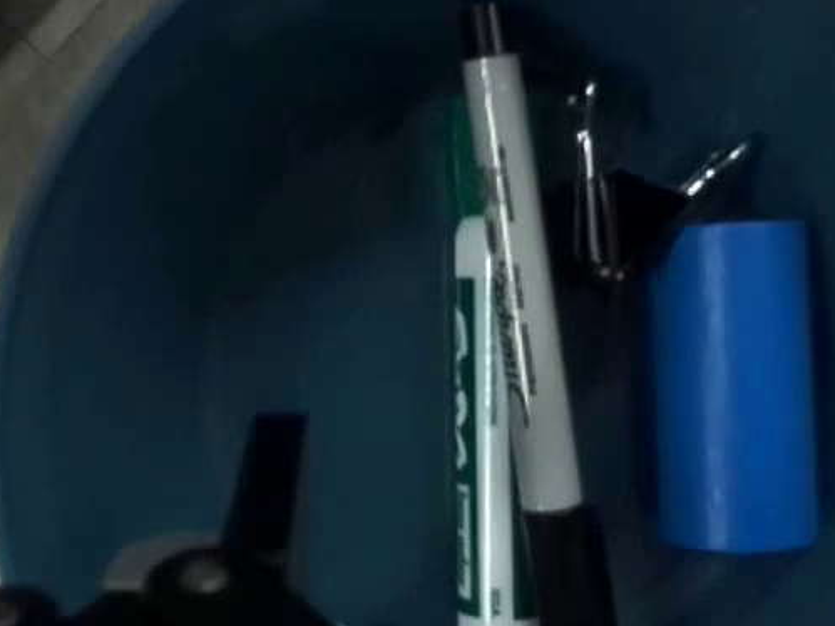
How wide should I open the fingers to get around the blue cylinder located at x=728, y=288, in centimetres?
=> 2.6 cm
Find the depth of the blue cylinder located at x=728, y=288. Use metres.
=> 0.204 m
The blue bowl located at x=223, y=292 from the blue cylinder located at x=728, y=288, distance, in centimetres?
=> 8.8 cm
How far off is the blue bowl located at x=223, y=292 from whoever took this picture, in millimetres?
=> 221 mm
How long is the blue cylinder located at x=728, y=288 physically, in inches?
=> 2.1 in
